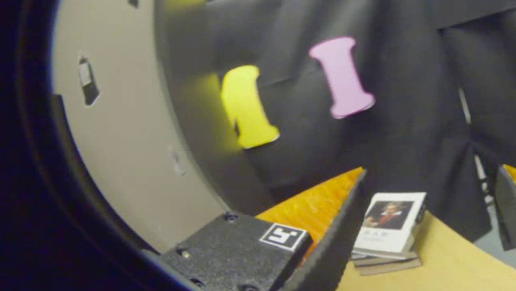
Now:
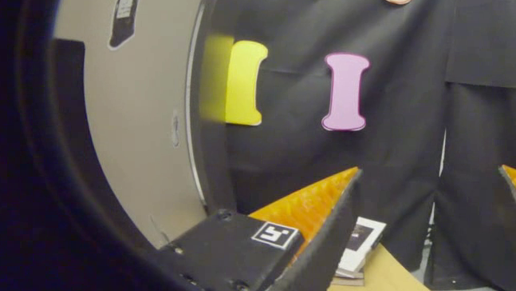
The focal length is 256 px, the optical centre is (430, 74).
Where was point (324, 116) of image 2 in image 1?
[331, 106]
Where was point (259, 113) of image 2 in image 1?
[274, 127]
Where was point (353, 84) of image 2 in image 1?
[346, 65]
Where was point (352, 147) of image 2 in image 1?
[371, 125]
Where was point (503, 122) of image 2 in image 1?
[508, 53]
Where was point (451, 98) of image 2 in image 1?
[449, 44]
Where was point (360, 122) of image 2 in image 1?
[368, 99]
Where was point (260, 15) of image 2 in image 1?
[237, 40]
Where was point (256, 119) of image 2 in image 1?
[273, 134]
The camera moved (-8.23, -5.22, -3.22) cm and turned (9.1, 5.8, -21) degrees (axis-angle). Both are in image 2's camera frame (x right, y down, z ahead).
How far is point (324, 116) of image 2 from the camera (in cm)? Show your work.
Match in image 1: (331, 106)
Lens distortion: too large to triangulate
Depth ≈ 72.0 cm
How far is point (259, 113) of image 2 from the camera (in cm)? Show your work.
Match in image 1: (274, 127)
Lens distortion: too large to triangulate
Depth ≈ 61.5 cm
